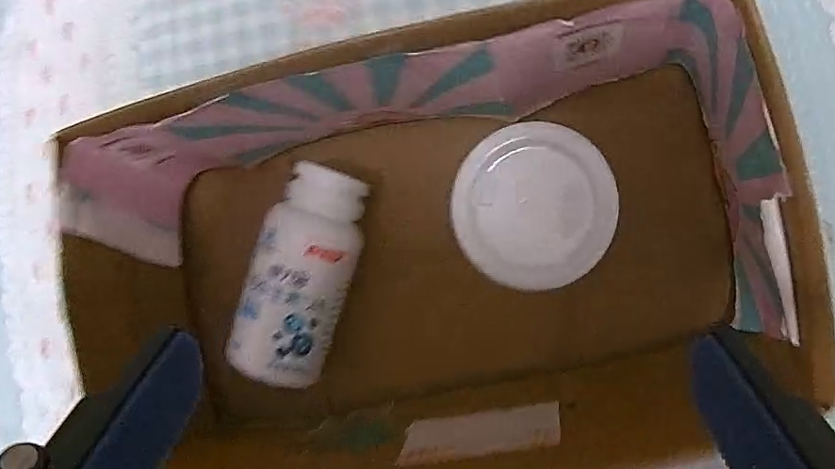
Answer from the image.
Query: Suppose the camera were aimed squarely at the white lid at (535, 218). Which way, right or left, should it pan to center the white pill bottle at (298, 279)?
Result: left
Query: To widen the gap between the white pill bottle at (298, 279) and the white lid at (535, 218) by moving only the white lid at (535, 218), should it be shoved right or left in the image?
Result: right
